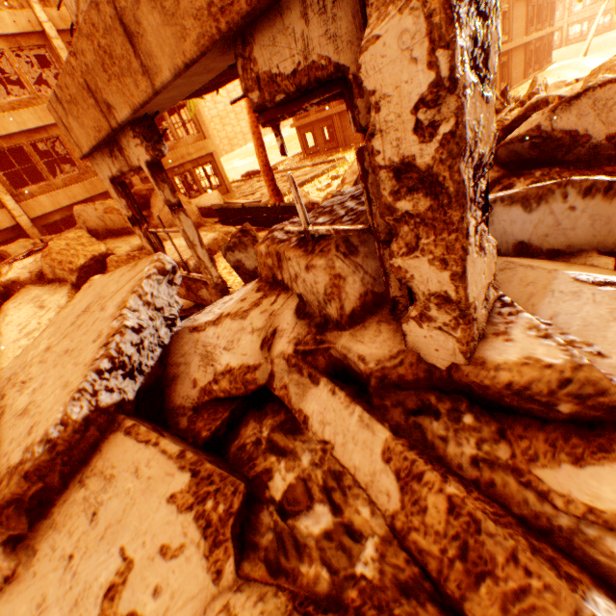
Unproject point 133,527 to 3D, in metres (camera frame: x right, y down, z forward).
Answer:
(-1.13, 1.42, 1.98)

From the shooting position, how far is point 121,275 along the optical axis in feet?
11.5

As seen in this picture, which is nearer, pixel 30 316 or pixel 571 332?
pixel 571 332

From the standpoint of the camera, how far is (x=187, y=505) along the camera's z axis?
1984 millimetres

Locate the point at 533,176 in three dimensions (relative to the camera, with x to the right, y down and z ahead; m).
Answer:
(3.35, -1.95, 4.57)

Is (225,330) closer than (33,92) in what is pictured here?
Yes

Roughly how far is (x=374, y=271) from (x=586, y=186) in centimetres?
238

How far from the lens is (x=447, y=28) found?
1003mm

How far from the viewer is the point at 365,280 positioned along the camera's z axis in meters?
2.34

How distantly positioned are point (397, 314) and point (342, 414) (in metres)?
0.78

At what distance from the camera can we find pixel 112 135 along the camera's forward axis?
10.8 feet

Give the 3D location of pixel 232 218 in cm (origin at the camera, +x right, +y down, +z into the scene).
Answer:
(-145, -171, 593)

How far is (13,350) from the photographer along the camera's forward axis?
305 inches

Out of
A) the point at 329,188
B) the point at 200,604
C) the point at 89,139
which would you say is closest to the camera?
the point at 200,604

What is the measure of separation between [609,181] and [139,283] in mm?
4630

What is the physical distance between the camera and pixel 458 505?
1.50 m

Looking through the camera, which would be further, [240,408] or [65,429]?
[240,408]

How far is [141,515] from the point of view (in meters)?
2.02

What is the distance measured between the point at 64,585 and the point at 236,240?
12.0 feet

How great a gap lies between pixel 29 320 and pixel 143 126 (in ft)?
27.8

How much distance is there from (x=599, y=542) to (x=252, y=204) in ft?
18.6

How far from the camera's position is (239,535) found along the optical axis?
187cm

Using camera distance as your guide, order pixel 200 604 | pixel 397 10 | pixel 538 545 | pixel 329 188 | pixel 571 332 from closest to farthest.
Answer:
pixel 397 10
pixel 538 545
pixel 200 604
pixel 571 332
pixel 329 188
